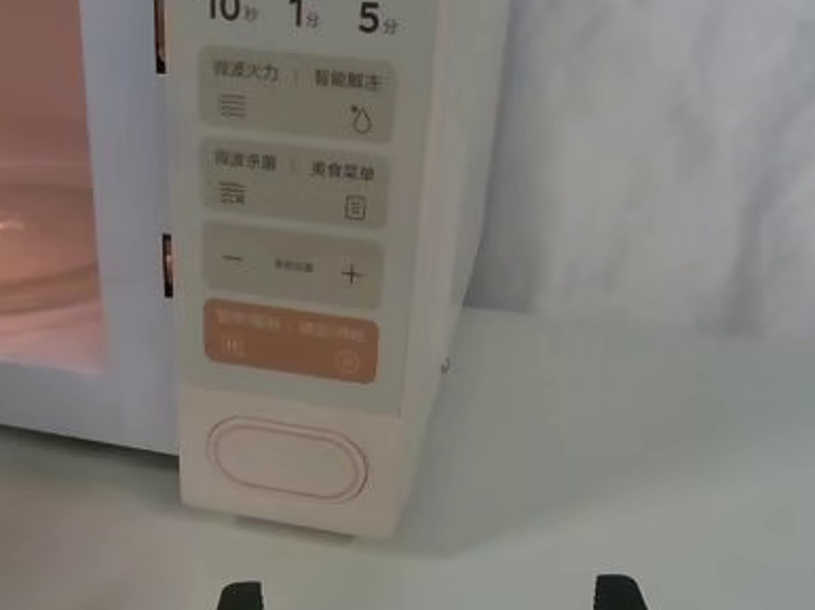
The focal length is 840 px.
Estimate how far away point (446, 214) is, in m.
0.282
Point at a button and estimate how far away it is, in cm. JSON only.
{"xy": [283, 463], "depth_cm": 29.3}
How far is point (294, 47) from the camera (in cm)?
23.3
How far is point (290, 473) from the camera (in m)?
0.294
